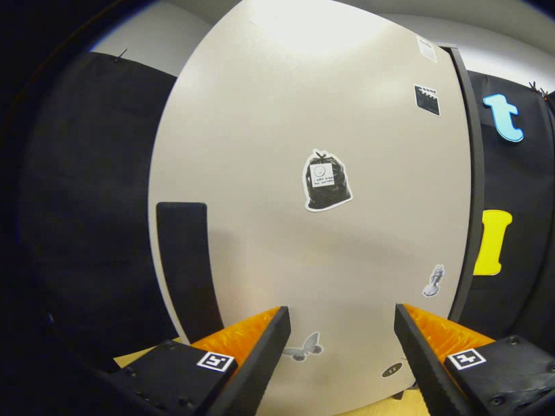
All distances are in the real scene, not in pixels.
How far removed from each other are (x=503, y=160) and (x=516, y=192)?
15.8 cm

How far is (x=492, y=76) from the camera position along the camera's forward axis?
1.482 feet

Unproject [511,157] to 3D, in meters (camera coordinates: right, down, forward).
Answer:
(0.857, -0.249, 0.463)

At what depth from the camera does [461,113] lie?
20.4 cm

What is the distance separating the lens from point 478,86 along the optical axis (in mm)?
508

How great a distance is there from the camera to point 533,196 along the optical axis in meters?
0.410

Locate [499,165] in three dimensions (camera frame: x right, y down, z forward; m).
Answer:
(0.798, -0.204, 0.502)

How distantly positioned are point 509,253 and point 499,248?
0.195 feet

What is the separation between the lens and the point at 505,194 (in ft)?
1.618

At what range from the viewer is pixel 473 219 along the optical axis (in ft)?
0.700

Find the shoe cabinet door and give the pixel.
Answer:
(312, 98)

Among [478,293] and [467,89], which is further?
[478,293]

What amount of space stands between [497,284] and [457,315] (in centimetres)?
65.4

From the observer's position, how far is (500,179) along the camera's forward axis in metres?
0.503

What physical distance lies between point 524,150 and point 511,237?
42.7 cm

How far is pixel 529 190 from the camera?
1.384 feet
